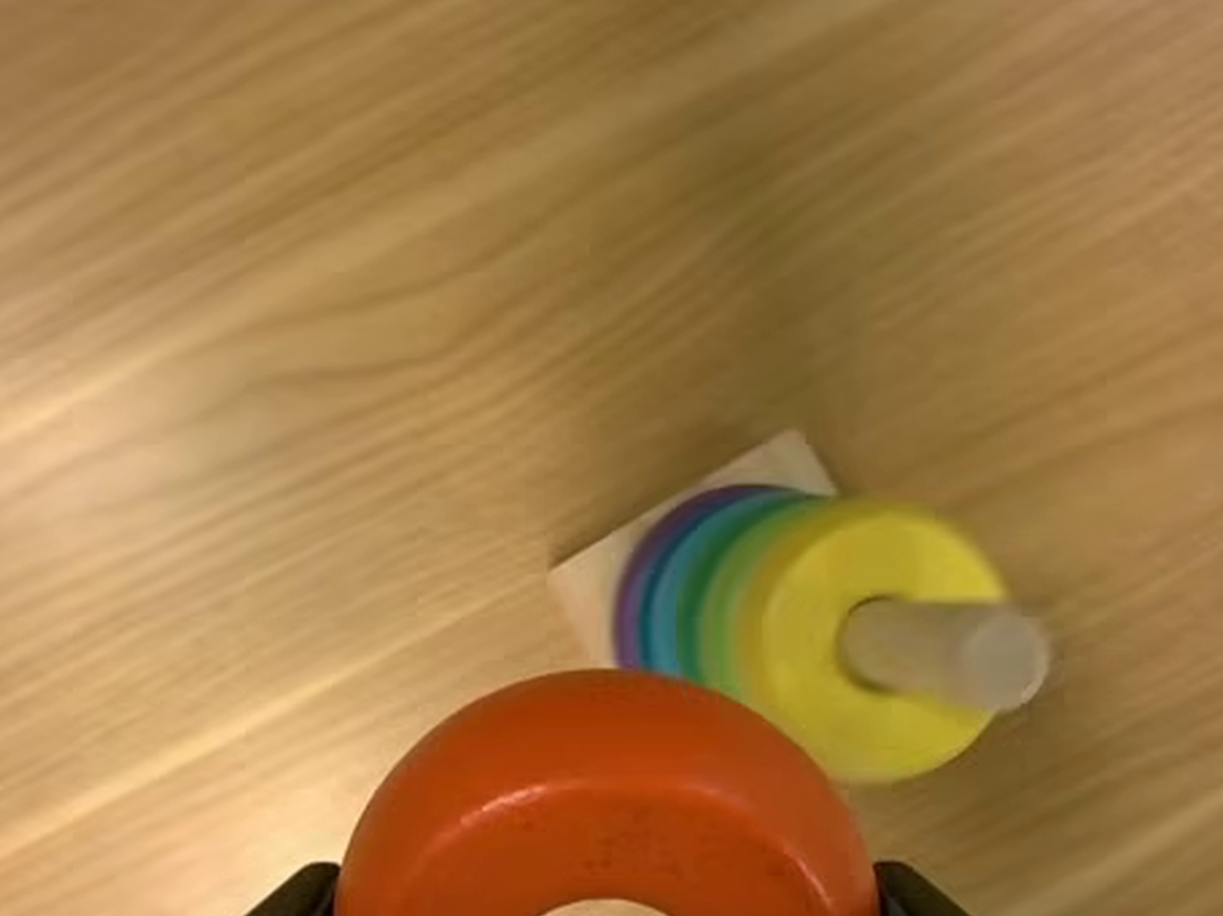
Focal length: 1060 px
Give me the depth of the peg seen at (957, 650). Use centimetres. 15cm
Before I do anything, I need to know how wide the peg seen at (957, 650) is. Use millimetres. 15mm
